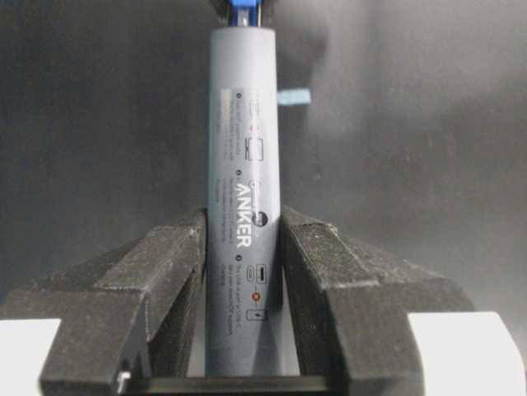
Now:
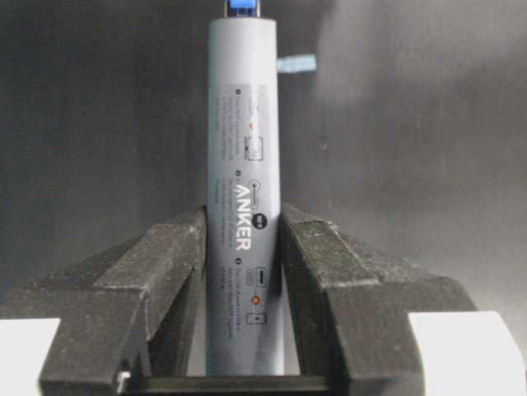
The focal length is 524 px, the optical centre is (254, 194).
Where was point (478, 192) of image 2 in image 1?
[464, 224]
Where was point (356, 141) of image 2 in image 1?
[347, 170]
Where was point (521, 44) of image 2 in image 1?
[506, 85]
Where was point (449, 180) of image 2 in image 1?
[436, 211]
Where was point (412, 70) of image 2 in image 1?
[403, 104]
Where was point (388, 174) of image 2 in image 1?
[378, 203]
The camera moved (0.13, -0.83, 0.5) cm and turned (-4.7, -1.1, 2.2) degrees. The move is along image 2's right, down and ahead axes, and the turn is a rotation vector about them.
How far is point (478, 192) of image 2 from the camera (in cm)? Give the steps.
Same point in image 1: (464, 224)
Lens distortion: small
With the camera's turn undone = (464, 224) rotated by (4.7, 1.1, -2.2) degrees = (476, 173)
Disparity in y = 173 - 192 = -19 px
Pixels from centre = 173 - 194 = -21 px
Depth = (focal length * move down - pixels from centre * move ahead) / disparity = (524 * (-0.83) - (-21) * 0.5) / (-19) = (-434.92 - (-10.5)) / (-19) = -424.42 / (-19) = 22.3 cm
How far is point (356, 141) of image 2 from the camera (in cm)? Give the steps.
Same point in image 1: (347, 170)
Lens distortion: small
With the camera's turn undone = (347, 170) rotated by (4.7, 1.1, -2.2) degrees = (356, 123)
Disparity in y = 123 - 141 = -18 px
Pixels from centre = 123 - 194 = -71 px
Depth = (focal length * move down - pixels from centre * move ahead) / disparity = (524 * (-0.83) - (-71) * 0.5) / (-18) = (-434.92 - (-35.5)) / (-18) = -399.42 / (-18) = 22.2 cm
